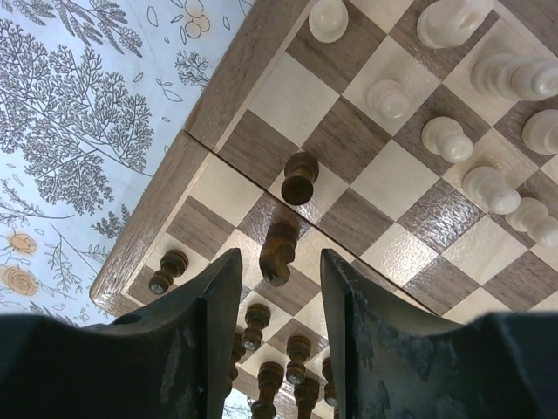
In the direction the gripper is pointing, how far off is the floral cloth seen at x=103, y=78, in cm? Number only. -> 9.8
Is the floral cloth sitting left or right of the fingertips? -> left
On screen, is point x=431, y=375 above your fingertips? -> no
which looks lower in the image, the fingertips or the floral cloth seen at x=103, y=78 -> the fingertips
